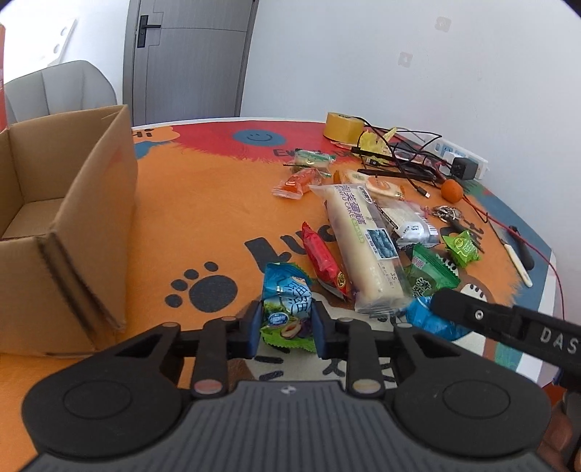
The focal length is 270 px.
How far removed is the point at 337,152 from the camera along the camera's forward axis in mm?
463

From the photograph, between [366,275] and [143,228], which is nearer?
[366,275]

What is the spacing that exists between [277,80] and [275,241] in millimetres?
1460

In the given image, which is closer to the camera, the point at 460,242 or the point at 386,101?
the point at 460,242

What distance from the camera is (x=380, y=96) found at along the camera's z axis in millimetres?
835

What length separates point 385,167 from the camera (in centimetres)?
45.9

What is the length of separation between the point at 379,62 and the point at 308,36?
19.91 inches

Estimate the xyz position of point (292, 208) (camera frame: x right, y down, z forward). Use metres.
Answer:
(0.005, -0.037, 0.291)

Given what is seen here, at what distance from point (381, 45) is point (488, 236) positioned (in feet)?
2.67

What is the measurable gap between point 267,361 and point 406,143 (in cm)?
70.4

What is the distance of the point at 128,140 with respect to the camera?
19.5cm

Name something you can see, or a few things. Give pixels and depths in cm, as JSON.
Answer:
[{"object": "blue-green plum packet", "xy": [287, 305], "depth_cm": 13.7}, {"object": "dark green packet", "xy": [432, 272], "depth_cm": 19.4}, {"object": "mat", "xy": [203, 203], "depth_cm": 27.2}, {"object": "long cake bar", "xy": [361, 247], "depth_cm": 20.5}, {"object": "silver packet", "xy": [410, 225], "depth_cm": 25.7}, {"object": "open cardboard box", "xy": [91, 225], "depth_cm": 10.8}]

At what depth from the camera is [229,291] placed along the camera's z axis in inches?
7.61

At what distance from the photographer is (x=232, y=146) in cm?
40.3

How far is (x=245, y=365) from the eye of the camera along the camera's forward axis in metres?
0.15

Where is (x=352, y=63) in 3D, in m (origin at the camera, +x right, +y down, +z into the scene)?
(0.260, -0.724, 0.892)

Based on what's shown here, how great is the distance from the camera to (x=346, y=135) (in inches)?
19.61

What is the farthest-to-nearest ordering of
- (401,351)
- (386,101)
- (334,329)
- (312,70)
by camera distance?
1. (312,70)
2. (386,101)
3. (334,329)
4. (401,351)
